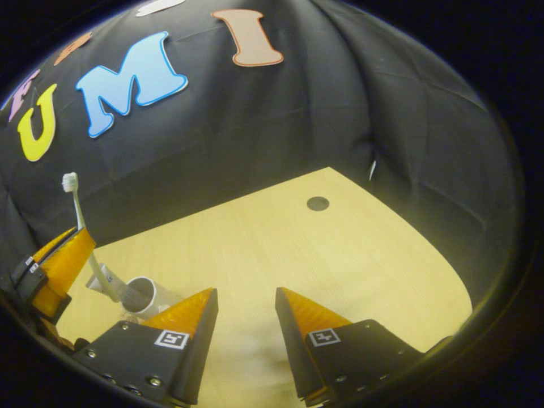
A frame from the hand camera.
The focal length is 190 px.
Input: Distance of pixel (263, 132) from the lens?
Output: Close to 47.4 centimeters.
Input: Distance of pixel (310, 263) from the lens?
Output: Close to 28.8 centimeters.
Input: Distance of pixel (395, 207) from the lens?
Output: Close to 54.7 centimeters.
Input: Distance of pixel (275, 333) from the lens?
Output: Close to 19.1 centimeters.
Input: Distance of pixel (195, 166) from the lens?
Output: Close to 46.1 centimeters.
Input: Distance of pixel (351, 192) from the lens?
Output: Close to 43.4 centimeters.
